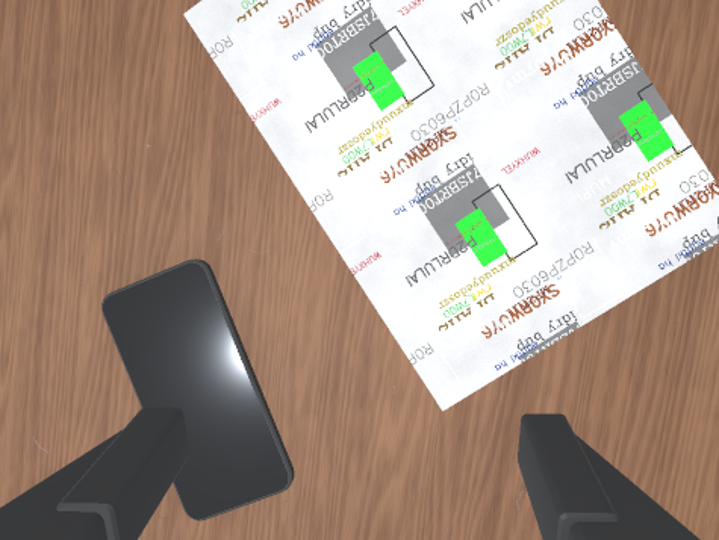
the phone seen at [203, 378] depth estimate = 336 millimetres.
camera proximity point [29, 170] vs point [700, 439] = Point [700, 439].
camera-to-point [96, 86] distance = 345 millimetres.
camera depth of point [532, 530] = 319 millimetres.
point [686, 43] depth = 290 millimetres.
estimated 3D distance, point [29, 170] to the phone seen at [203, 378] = 179 millimetres.
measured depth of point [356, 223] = 325 millimetres.
